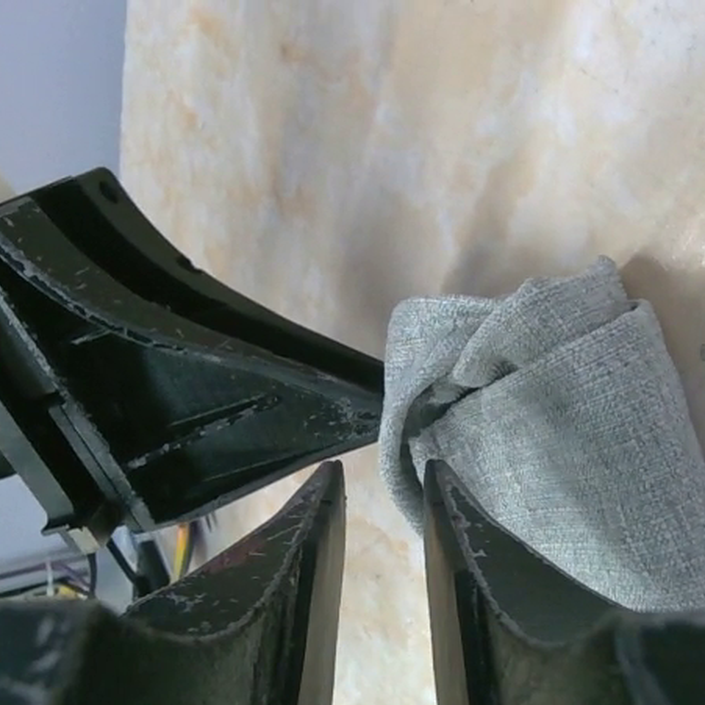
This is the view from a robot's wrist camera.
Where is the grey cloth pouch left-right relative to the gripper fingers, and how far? 3 centimetres right
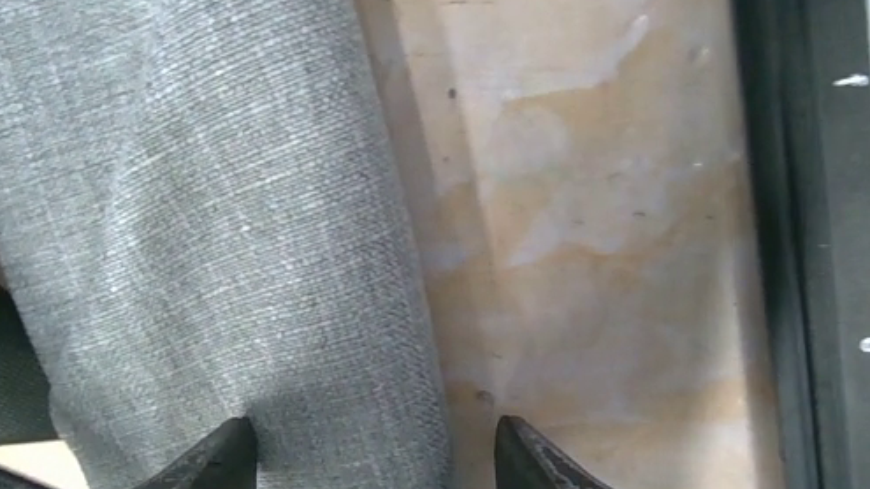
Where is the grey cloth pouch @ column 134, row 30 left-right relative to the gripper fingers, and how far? 4 centimetres left
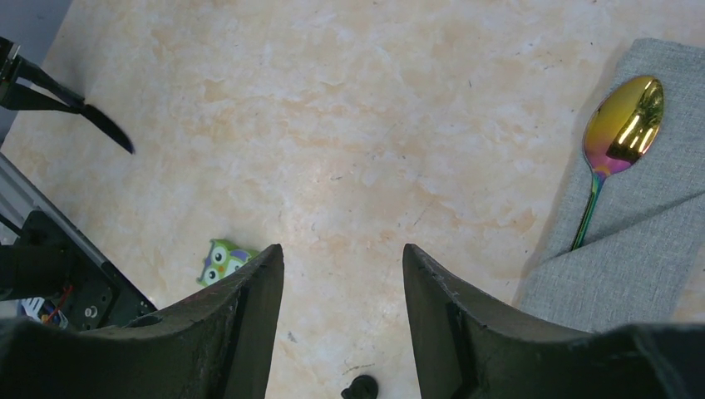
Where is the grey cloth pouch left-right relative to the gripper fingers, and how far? 18 centimetres right
